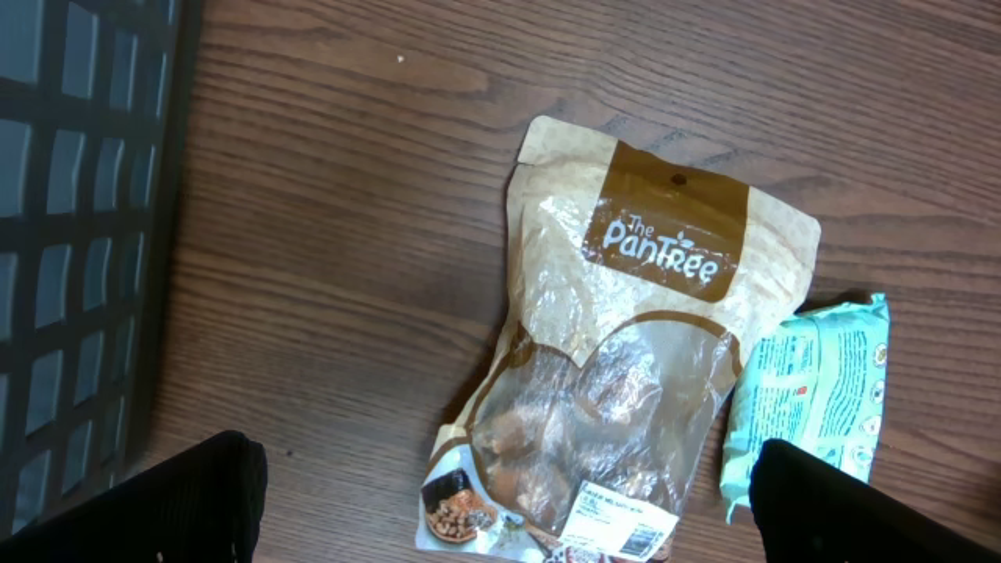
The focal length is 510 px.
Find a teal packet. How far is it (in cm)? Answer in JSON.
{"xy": [810, 383], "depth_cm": 25.4}
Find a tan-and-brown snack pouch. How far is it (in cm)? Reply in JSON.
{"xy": [662, 257], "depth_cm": 23.2}
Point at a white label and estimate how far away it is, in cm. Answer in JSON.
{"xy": [617, 526], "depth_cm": 24.8}
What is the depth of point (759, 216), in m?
0.24
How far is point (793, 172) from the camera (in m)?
0.26
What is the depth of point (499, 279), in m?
0.27
